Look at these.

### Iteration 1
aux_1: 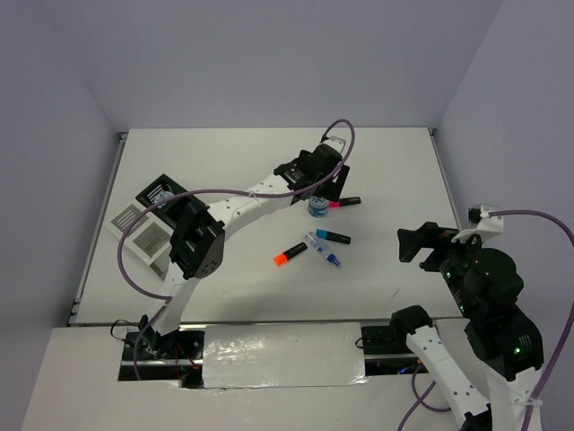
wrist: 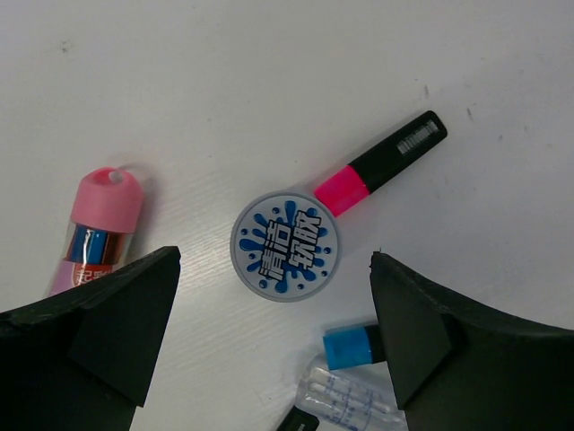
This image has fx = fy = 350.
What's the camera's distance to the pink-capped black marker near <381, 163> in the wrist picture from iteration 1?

roughly 250 millimeters

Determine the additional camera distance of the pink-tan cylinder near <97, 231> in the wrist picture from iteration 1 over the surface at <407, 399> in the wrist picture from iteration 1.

roughly 131 millimeters


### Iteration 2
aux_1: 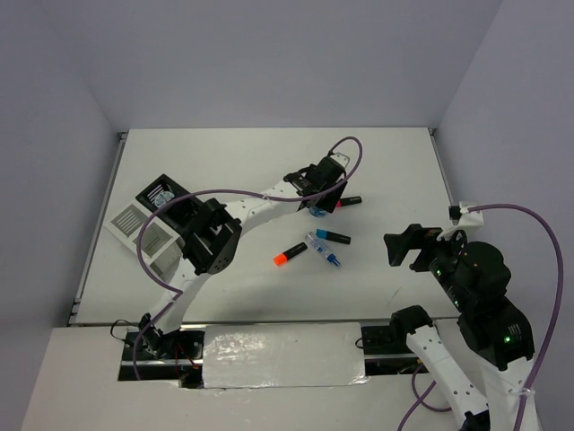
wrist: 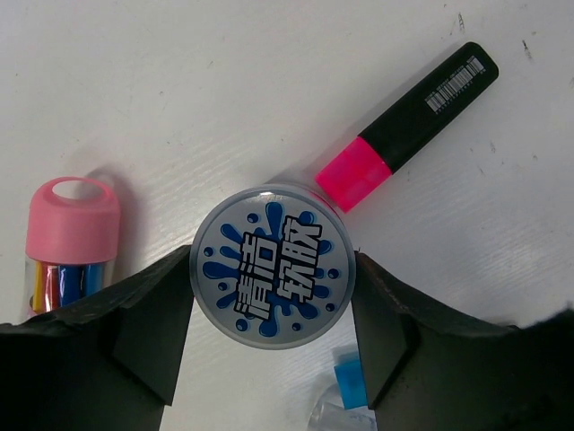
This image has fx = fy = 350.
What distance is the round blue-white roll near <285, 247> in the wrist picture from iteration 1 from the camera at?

roughly 199 millimeters

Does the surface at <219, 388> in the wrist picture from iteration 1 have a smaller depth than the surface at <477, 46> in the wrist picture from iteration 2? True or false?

false

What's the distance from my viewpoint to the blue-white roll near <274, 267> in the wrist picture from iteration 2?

roughly 133 millimeters

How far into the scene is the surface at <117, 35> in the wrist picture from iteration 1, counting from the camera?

roughly 268 millimeters

